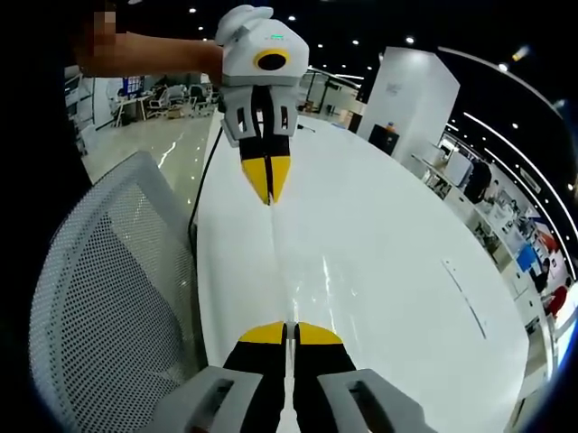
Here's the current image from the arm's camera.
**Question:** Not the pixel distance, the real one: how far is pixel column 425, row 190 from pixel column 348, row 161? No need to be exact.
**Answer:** 53 cm

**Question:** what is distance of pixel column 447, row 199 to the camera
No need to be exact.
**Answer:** 147 cm

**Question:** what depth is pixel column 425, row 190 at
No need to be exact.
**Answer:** 87 cm

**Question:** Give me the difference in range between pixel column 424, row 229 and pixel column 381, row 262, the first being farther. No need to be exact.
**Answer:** 16 cm

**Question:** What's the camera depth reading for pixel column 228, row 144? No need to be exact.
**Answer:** 62 cm

